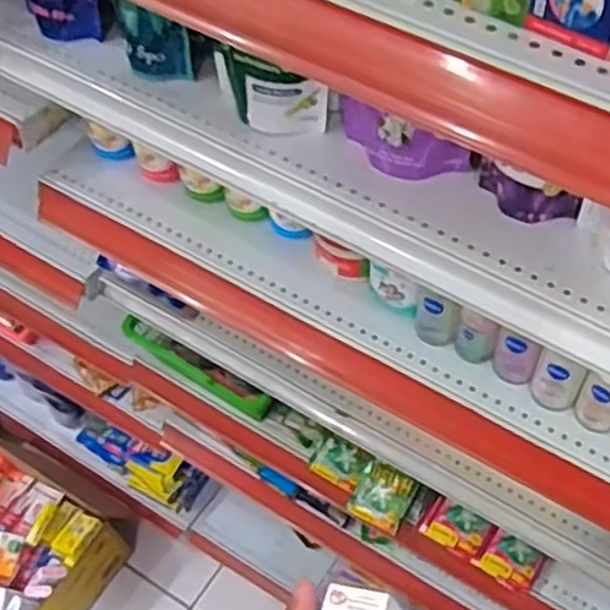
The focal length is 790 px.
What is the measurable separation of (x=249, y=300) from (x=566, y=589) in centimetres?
50.6

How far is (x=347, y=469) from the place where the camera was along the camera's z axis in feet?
3.251

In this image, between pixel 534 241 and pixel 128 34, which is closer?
pixel 534 241

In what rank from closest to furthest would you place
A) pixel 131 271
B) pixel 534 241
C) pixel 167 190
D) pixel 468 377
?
pixel 534 241, pixel 468 377, pixel 167 190, pixel 131 271

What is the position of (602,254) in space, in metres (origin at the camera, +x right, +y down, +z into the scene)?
(0.207, -0.035, 0.546)

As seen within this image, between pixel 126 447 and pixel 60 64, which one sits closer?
pixel 60 64

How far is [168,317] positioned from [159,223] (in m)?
0.172

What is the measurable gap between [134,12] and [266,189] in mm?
176

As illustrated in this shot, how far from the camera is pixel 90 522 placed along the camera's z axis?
1.489 meters

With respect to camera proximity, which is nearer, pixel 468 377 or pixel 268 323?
pixel 468 377

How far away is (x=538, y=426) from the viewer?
650mm

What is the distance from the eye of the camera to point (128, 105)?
71.5 cm

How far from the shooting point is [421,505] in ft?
3.138

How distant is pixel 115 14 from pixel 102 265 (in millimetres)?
357

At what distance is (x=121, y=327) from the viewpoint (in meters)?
1.055

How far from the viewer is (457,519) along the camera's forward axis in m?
0.931

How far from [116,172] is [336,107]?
1.014ft

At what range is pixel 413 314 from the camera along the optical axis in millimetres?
711

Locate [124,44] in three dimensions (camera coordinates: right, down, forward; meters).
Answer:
(-0.148, -0.212, 0.706)

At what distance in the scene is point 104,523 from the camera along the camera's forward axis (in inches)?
59.07

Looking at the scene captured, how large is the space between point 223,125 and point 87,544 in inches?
42.20

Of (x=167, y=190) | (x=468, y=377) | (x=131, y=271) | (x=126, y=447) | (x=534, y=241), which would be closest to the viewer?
(x=534, y=241)

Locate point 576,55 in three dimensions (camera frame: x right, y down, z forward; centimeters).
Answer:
(13.8, -12.4, 41.1)
